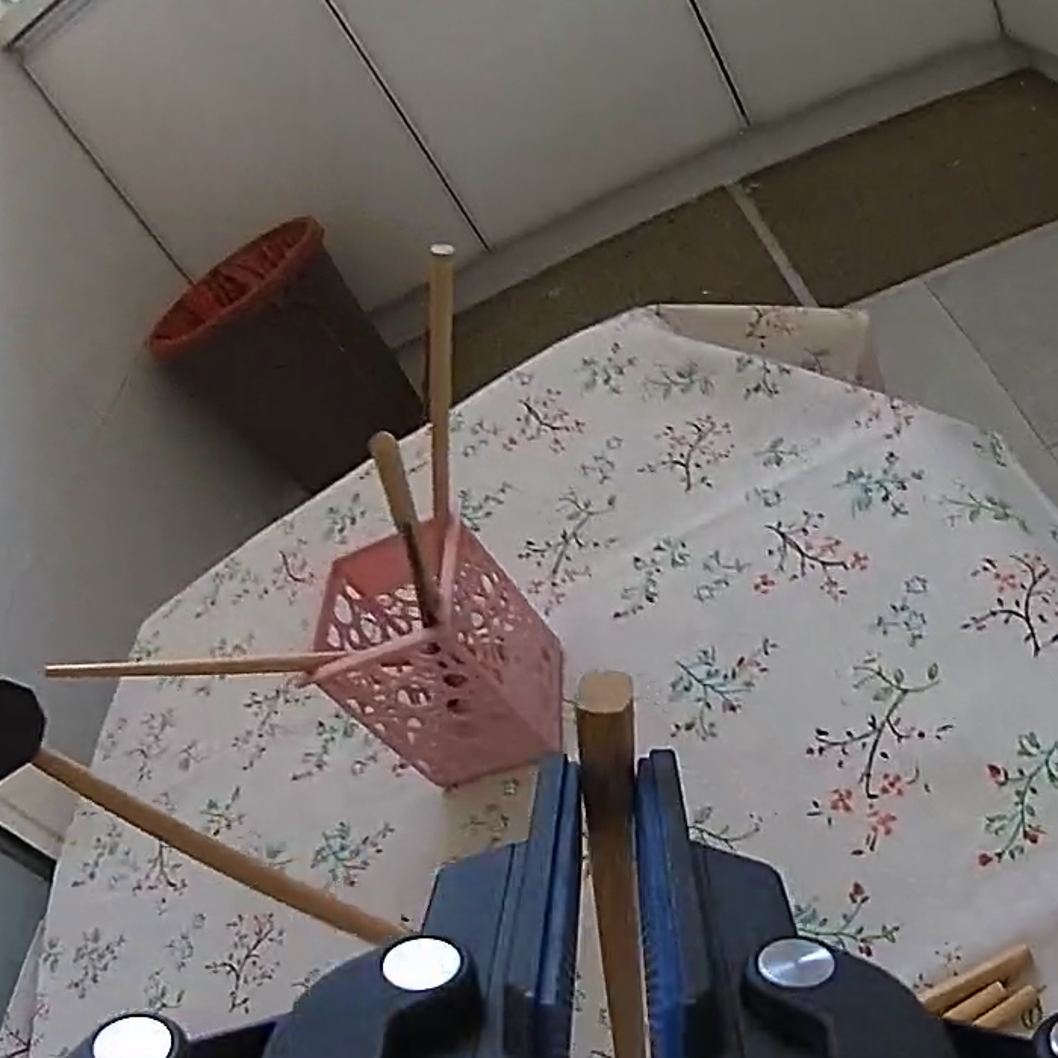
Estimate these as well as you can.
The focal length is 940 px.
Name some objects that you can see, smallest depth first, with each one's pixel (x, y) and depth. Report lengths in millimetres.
1. pink plastic basket: [472, 695], 386 mm
2. brown trash bin: [274, 335], 1013 mm
3. brown floor mat: [704, 248], 1175 mm

